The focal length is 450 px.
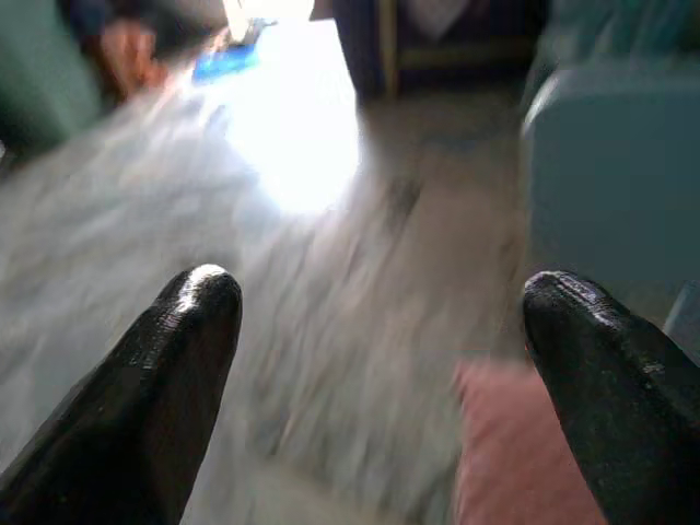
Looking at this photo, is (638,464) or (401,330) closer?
(638,464)

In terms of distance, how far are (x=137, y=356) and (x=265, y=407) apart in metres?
0.87

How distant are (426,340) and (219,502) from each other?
496 millimetres

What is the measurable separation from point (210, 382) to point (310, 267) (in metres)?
1.06

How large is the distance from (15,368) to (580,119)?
1.22m

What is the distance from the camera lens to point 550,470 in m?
0.39

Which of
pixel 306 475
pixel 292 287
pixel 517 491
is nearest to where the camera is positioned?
pixel 517 491

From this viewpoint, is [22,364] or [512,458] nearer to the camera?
[512,458]

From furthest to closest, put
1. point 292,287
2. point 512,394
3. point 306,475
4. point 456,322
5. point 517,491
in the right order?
point 292,287 → point 456,322 → point 306,475 → point 512,394 → point 517,491

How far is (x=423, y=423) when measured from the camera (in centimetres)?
82.7

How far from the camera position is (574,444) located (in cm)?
8.2

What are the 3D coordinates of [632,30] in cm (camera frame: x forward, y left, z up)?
(99.1, -63.0, 52.4)

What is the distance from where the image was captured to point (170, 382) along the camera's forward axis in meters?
0.07

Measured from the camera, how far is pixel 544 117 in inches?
13.81

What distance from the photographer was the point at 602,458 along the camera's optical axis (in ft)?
0.24

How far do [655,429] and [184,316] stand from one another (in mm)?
74

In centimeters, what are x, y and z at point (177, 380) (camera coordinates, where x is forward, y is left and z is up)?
(7.0, 2.8, -1.9)

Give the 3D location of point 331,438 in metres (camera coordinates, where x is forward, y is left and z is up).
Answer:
(0.830, 0.040, -0.329)

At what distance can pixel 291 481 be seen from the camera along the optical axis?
0.79 metres

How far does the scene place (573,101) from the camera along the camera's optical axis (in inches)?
13.36

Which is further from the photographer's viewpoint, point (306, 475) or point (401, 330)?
point (401, 330)

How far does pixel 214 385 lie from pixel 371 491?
2.561 ft

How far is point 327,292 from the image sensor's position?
1.07 metres
